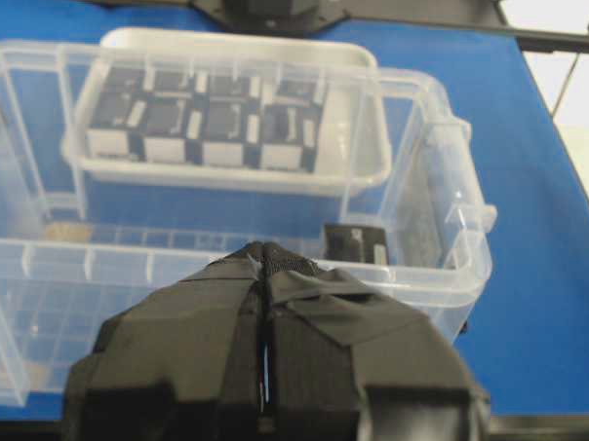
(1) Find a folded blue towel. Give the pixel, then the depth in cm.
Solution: This image doesn't seem to have a folded blue towel in it.
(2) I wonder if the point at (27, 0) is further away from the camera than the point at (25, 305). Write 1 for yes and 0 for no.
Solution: 1
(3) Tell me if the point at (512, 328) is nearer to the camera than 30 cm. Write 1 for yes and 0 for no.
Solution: 0
